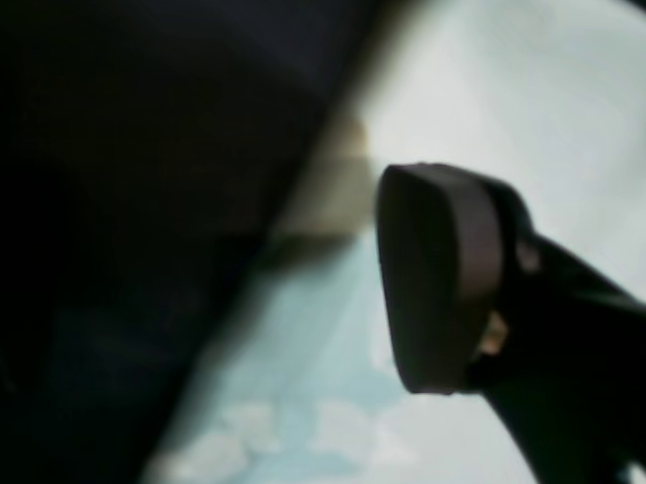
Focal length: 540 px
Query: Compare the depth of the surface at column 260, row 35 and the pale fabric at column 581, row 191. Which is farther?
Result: the pale fabric at column 581, row 191
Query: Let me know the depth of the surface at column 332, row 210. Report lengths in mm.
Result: 133 mm
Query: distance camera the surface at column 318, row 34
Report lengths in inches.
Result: 5.0 in
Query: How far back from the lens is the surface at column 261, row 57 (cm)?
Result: 12.4 cm
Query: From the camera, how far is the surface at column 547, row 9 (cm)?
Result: 13.6 cm
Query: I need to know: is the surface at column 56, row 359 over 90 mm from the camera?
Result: yes
